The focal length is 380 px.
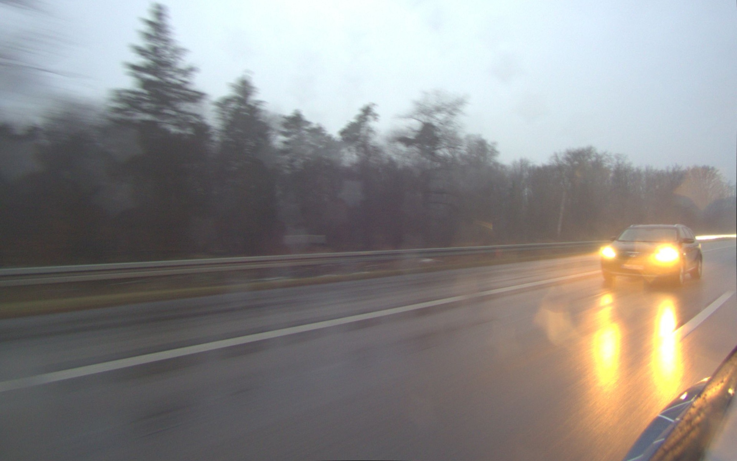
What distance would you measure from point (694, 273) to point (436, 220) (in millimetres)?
28734

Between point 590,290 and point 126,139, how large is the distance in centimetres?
1867

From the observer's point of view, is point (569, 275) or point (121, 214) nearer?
point (569, 275)

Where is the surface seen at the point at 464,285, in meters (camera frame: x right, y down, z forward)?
(2.65, 1.51, 10.03)

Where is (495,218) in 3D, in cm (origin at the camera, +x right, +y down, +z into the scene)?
(1904, -110, 5494)

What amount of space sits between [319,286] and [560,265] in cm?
1066

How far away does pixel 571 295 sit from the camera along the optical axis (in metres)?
8.37

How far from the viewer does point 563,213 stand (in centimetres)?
7783

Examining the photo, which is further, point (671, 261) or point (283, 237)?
point (283, 237)

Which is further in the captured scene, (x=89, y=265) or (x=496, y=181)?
(x=496, y=181)

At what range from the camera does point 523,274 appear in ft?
40.7

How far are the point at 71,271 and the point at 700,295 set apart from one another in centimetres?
1329

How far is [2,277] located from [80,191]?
61.3ft

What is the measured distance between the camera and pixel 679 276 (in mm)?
10264

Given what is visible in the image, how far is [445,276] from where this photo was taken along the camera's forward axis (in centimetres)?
1187

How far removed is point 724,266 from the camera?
14967 mm

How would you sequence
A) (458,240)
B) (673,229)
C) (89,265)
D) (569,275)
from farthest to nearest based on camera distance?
1. (458,240)
2. (569,275)
3. (673,229)
4. (89,265)

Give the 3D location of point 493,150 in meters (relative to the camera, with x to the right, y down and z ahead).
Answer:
(23.64, -13.30, 69.64)

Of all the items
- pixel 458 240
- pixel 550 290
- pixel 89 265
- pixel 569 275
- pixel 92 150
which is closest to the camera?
pixel 89 265

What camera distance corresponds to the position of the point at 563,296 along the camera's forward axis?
857 centimetres

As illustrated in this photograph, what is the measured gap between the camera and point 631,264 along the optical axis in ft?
34.9

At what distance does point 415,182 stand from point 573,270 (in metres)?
28.8

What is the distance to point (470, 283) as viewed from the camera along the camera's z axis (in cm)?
1028
